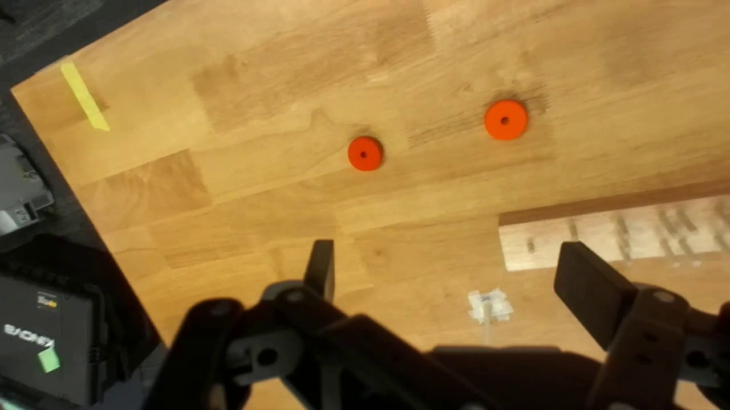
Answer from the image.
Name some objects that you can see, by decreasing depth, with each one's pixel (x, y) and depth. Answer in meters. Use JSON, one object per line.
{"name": "gray plastic device", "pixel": [23, 194], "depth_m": 1.691}
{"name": "black plastic case", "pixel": [40, 310], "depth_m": 1.557}
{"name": "yellow tape strip", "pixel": [69, 71], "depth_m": 0.514}
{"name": "wooden board", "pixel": [242, 135], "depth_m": 0.479}
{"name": "white tape piece", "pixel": [494, 303], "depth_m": 0.474}
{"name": "orange round disc", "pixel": [365, 153], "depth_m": 0.440}
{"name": "orange round disc", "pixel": [506, 119], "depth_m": 0.386}
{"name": "wooden board", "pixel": [678, 225], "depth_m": 0.374}

